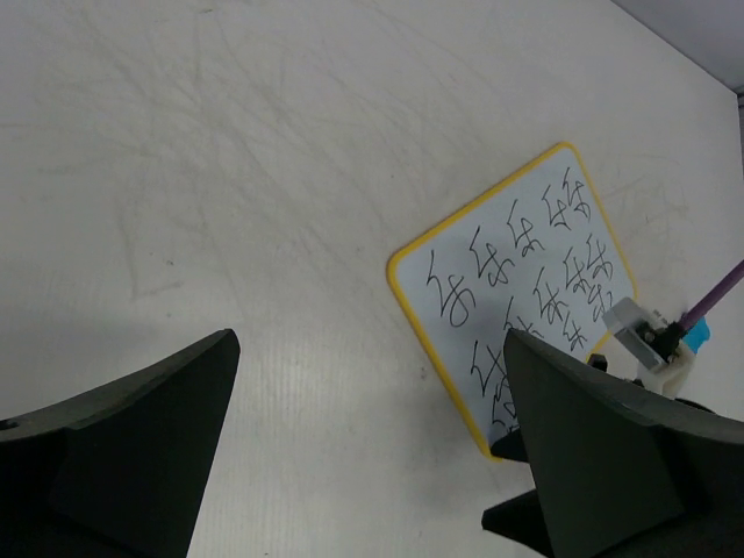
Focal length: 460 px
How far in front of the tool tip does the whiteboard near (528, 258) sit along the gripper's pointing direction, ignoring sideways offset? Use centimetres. The along-axis distance from the fingertips to the whiteboard near (528, 258) works out to 22.6 centimetres.
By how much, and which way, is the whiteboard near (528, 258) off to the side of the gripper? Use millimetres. For the fingers to line up with the whiteboard near (528, 258), the hand should shift 153 millimetres to the right.
